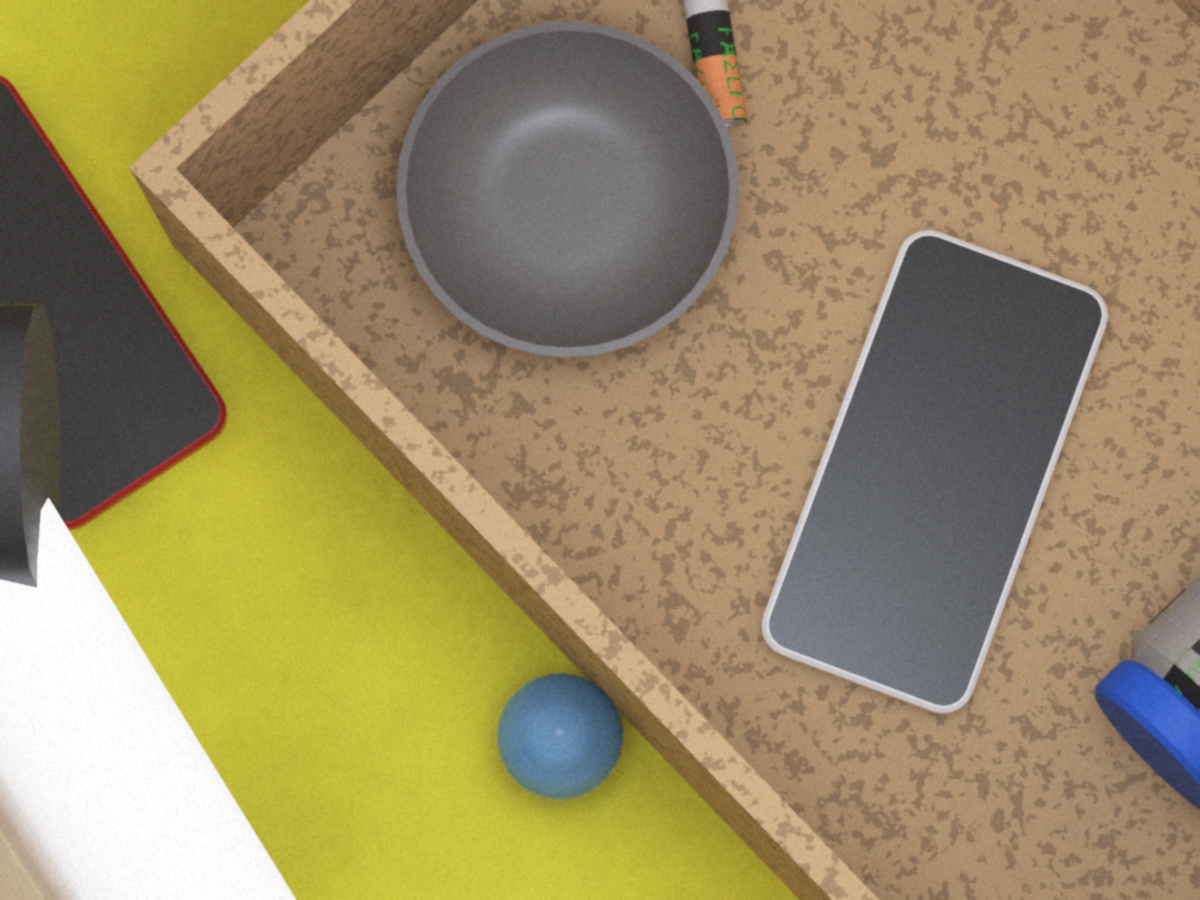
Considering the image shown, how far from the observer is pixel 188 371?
127.4 cm

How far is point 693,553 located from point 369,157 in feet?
0.55

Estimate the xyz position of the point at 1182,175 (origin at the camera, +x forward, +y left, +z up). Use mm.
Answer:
(1288, -189, 89)

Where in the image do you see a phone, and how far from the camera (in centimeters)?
(934,472), 126.6 centimeters

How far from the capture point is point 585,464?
127.5 centimetres

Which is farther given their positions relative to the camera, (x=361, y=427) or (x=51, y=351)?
(x=361, y=427)

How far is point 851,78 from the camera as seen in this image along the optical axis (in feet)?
4.24

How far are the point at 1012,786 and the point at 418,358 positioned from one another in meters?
0.23

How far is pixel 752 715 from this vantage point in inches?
49.74

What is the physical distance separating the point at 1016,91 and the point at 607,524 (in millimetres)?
194

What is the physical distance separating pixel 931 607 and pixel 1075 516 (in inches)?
2.22

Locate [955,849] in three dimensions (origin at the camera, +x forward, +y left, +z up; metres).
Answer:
(1.257, -0.112, -0.126)

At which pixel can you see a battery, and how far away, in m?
(716, 57), 1.279 m

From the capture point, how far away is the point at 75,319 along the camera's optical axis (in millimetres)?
1277

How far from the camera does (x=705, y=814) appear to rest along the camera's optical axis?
1262 mm

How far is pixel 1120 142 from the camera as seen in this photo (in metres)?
1.29

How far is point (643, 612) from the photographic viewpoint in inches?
49.93

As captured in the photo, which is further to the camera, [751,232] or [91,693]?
[751,232]
